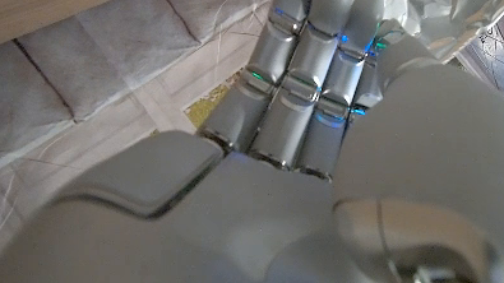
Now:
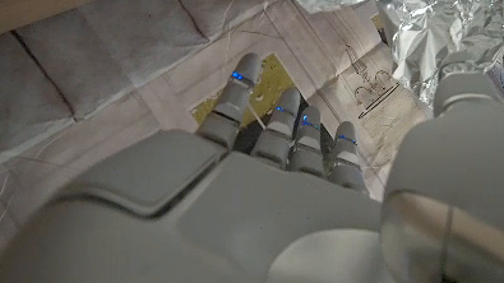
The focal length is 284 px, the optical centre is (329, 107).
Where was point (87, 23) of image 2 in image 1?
[84, 30]
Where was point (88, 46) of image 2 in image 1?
[85, 52]
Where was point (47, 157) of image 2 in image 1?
[50, 157]
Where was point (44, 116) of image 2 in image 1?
[45, 119]
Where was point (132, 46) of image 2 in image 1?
[126, 50]
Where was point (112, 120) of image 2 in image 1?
[110, 121]
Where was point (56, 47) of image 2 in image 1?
[55, 54]
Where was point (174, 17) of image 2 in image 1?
[166, 21]
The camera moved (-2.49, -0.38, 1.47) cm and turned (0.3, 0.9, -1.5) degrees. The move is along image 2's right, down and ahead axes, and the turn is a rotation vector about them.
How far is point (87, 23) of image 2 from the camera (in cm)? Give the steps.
In image 1: (84, 30)
Lens distortion: small, but non-square pixels can throw off triangulation
Estimated depth ~ 37.1 cm
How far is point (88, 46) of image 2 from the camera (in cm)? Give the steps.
In image 1: (85, 52)
Lens distortion: small
With the camera's turn undone = (85, 52) rotated by (-0.3, -0.9, 1.5) degrees = (79, 46)
Disparity in x = 79 - 88 = -9 px, too small to triangulate
Estimated depth ~ 36.9 cm
